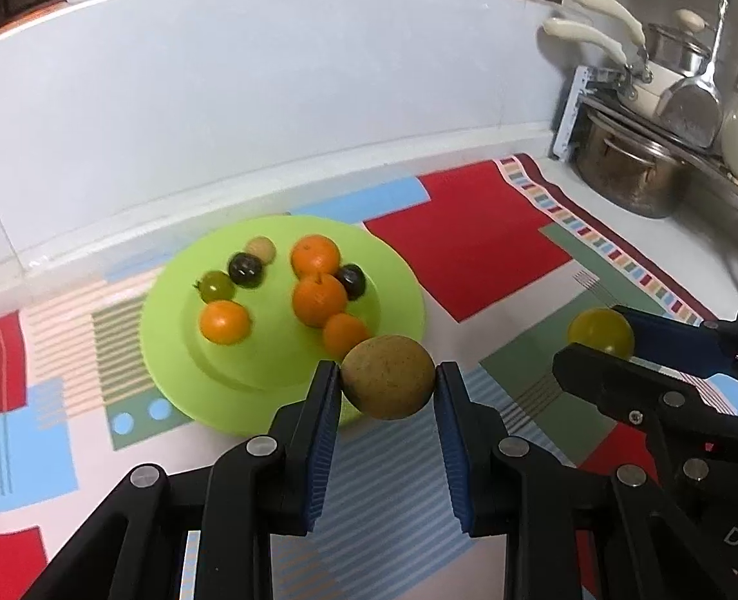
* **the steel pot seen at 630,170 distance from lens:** 0.432 m
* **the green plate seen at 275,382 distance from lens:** 0.258 m
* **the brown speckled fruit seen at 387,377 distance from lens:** 0.111 m
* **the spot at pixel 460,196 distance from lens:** 0.434 m
